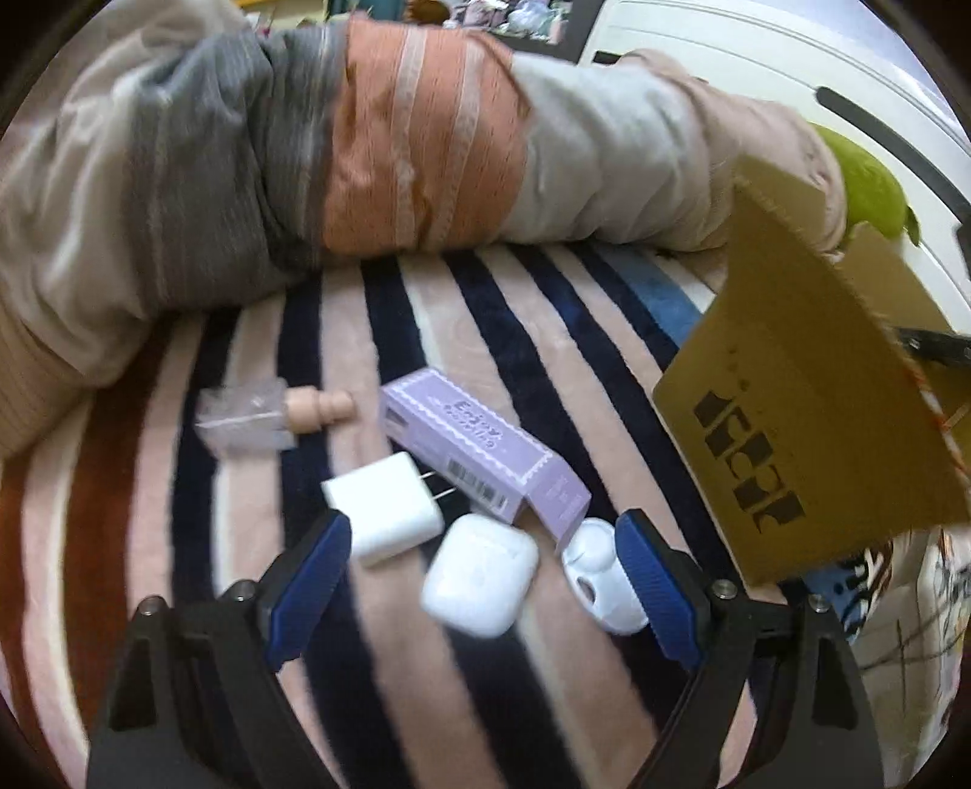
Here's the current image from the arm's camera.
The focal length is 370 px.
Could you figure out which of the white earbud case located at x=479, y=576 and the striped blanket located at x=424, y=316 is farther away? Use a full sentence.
Between the white earbud case located at x=479, y=576 and the striped blanket located at x=424, y=316, the more distant from the lens is the striped blanket.

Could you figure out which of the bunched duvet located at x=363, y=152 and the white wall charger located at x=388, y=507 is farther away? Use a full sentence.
Between the bunched duvet located at x=363, y=152 and the white wall charger located at x=388, y=507, the more distant from the lens is the bunched duvet.

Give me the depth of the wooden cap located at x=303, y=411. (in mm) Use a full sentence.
Along the camera's viewing axis, the wooden cap located at x=303, y=411 is 177mm out.

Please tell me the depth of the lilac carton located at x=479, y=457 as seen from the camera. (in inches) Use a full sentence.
From the lens, the lilac carton located at x=479, y=457 is about 6.2in away.

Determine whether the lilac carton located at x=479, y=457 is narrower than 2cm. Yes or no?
no

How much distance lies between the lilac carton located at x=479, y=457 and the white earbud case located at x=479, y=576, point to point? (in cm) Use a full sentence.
Measured in 3D, the distance from the lilac carton located at x=479, y=457 to the white earbud case located at x=479, y=576 is 5.1cm.

